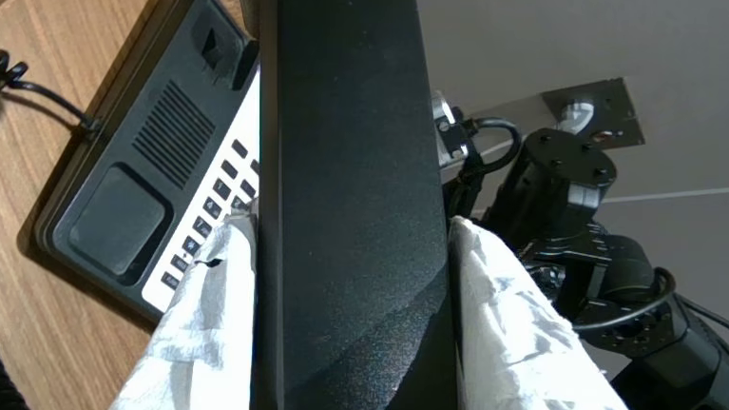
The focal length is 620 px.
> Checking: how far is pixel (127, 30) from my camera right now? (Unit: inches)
16.3
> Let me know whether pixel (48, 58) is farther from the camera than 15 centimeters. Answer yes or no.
Yes
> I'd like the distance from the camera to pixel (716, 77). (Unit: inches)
29.4
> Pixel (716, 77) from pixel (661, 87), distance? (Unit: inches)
2.1
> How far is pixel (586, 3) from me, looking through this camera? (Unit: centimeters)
63.4
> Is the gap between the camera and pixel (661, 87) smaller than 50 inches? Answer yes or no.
Yes
